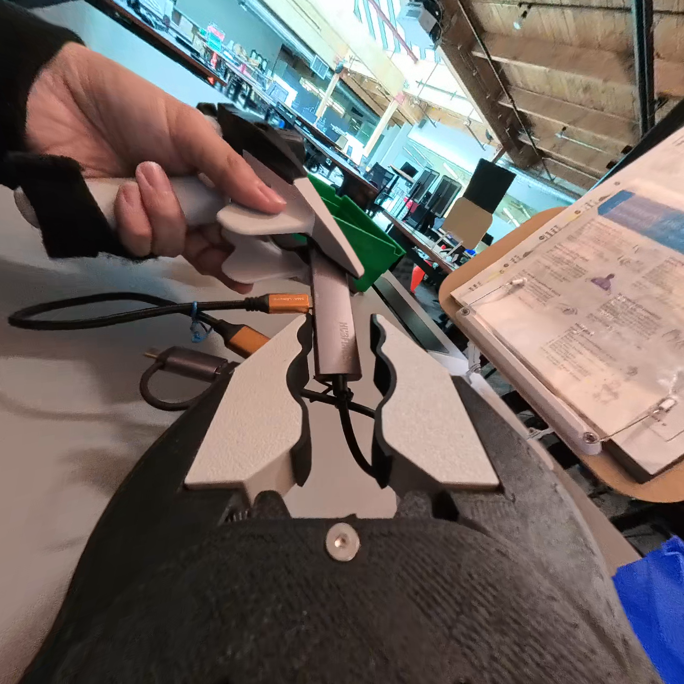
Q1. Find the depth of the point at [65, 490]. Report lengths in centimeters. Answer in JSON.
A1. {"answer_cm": 12.6}

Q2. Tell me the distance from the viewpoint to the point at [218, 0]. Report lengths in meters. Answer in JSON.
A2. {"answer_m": 4.638}

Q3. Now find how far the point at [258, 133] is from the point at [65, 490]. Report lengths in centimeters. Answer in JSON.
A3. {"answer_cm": 19.8}

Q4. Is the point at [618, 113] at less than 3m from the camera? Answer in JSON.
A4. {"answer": false}

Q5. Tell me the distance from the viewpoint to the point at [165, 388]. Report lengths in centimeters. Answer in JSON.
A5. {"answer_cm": 18.6}

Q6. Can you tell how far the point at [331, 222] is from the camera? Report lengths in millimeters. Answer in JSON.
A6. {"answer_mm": 160}

